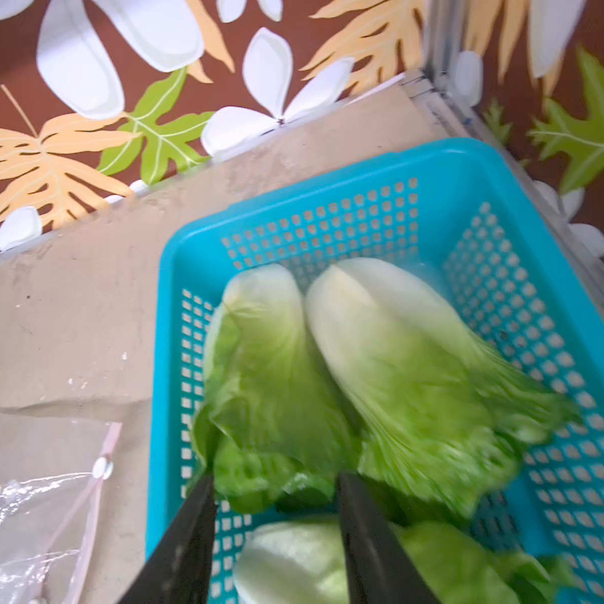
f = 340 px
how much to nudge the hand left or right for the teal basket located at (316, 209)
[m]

right 0.032

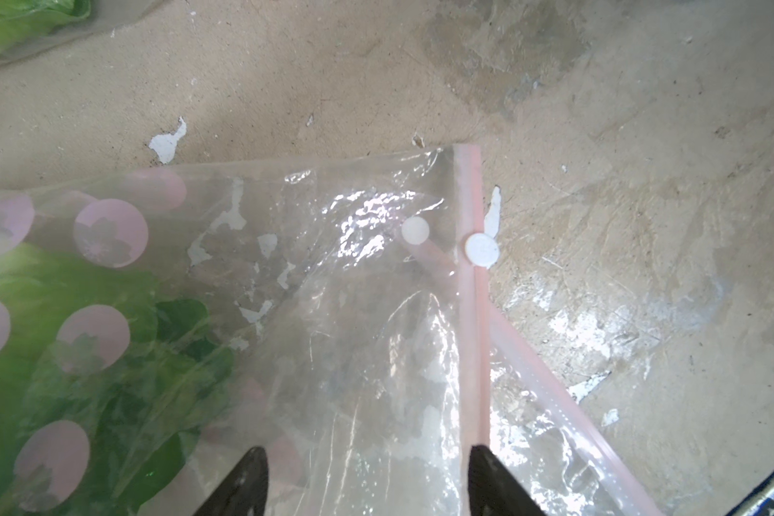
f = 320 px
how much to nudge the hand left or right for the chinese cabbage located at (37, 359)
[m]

left 0.124

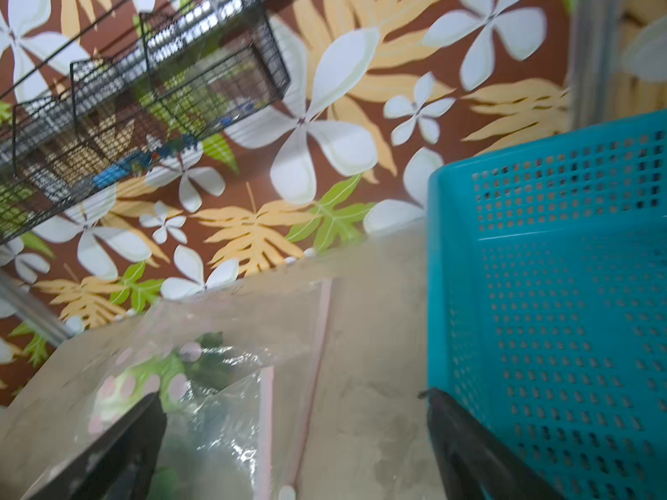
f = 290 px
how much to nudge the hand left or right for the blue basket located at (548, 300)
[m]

right 0.261

